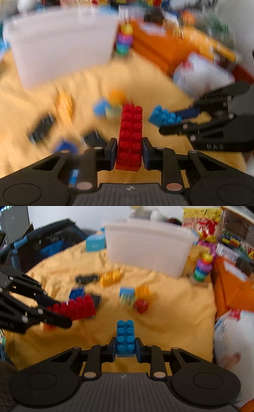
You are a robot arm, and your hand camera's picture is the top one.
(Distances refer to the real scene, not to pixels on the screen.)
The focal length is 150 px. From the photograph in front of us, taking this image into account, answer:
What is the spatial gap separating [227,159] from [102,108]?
256 millimetres

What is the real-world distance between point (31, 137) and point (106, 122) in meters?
0.126

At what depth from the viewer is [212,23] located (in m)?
0.378

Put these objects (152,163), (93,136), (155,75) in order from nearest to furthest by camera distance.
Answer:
(152,163) < (93,136) < (155,75)

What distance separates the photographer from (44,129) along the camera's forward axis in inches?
8.17

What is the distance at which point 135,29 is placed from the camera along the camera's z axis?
1.459 ft

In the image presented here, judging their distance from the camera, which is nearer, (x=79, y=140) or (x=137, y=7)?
(x=79, y=140)

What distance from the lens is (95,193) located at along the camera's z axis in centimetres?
5.4

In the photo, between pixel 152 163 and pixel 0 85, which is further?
pixel 0 85

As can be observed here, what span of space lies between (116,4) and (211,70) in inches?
17.59

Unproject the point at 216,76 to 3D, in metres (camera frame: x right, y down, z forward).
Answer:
(0.207, -0.063, 0.303)

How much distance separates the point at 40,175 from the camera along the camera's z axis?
6.0 centimetres

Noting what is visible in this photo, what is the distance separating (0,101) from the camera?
0.753 feet

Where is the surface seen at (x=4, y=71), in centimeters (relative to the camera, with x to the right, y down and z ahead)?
(-31.6, -8.5, 29.2)

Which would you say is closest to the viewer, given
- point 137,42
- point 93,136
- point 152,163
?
point 152,163

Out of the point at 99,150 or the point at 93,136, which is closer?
the point at 99,150

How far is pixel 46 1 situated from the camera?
45.6 cm

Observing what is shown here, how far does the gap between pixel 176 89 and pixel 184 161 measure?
0.284 meters

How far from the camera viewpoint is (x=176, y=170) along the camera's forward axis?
7.1 cm

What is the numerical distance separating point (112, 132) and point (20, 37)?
8.86 inches

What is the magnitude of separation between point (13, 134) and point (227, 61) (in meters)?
0.650

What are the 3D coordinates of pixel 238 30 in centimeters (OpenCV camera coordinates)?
(38.6, -25.9, 37.8)

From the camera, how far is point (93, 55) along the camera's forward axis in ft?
1.102
